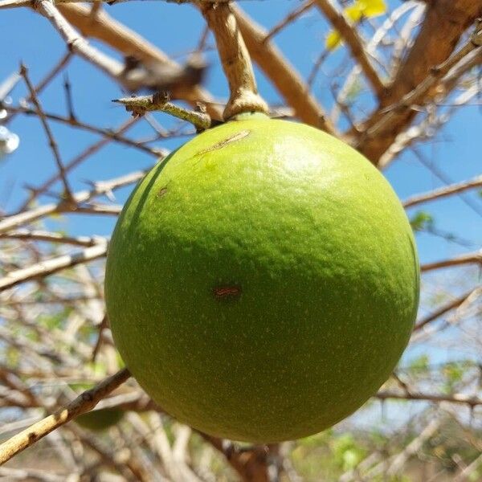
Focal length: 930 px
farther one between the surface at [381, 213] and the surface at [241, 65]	surface at [241, 65]
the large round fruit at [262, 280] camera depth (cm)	26.0
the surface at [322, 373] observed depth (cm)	26.6
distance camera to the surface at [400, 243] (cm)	27.8
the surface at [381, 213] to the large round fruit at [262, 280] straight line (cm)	4.3
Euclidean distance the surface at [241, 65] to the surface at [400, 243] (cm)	9.1
